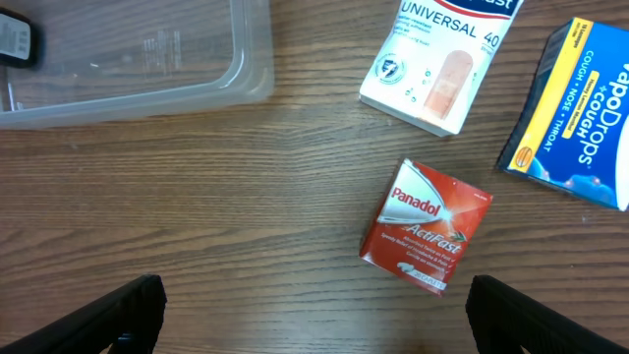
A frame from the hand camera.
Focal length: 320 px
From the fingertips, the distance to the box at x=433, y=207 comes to 0.172 m.
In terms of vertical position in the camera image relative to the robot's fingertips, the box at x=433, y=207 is further up.
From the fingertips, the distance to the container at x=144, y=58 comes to 0.310 m.
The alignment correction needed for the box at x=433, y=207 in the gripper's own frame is 0.091 m to the right and 0.051 m down.
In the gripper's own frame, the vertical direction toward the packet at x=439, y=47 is up.
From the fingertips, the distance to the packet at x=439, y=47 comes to 0.198 m.
